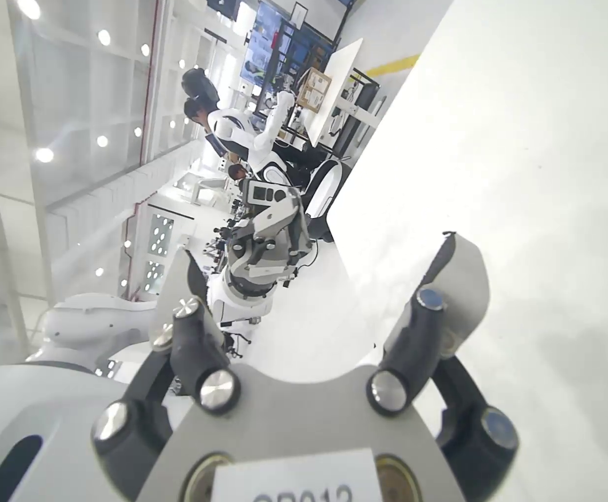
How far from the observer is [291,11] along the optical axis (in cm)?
391.6

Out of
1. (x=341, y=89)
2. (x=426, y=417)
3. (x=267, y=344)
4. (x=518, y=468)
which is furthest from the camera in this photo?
(x=267, y=344)

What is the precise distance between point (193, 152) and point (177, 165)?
0.536 meters

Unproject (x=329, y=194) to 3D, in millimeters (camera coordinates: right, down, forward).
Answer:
(214, -460, 1750)

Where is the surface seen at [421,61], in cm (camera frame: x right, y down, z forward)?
(23.6, -38.0, 41.5)

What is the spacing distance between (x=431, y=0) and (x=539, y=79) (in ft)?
7.528

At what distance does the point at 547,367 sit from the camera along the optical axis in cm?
16.3

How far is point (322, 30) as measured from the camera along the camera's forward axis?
13.244ft

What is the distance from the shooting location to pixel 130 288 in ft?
18.665

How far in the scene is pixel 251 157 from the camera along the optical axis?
1.576 metres

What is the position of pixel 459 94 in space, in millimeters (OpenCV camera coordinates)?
(228, -229, 305)

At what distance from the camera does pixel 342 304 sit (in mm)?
1706

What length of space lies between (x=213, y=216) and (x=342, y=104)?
4.903m

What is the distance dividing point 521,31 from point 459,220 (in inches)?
9.33

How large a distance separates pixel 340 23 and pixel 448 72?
18.114 feet

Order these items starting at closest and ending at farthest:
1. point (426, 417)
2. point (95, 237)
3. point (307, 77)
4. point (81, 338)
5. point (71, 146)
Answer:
point (426, 417) < point (81, 338) < point (307, 77) < point (71, 146) < point (95, 237)

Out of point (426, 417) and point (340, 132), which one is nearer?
point (426, 417)

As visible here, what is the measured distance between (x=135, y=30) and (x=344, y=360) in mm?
6372

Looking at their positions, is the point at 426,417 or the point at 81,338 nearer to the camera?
the point at 426,417

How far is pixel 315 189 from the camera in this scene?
198.1 cm

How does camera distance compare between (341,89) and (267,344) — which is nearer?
(341,89)

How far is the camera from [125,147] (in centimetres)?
485.2

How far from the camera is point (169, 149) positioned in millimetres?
5826
